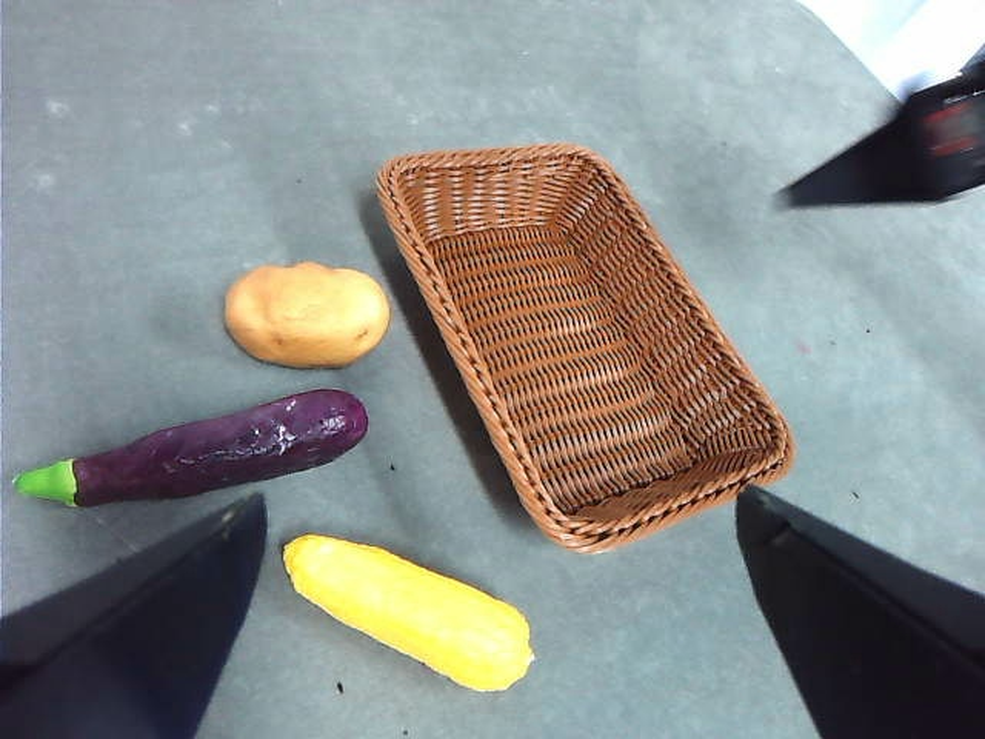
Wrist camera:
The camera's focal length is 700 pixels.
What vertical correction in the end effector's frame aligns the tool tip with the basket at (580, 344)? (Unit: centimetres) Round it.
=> down 9 centimetres
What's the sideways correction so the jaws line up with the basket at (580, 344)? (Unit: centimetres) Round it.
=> right 6 centimetres
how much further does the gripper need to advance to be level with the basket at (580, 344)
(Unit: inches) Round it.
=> 15 inches
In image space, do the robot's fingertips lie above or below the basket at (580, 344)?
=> below
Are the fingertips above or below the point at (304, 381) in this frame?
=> below
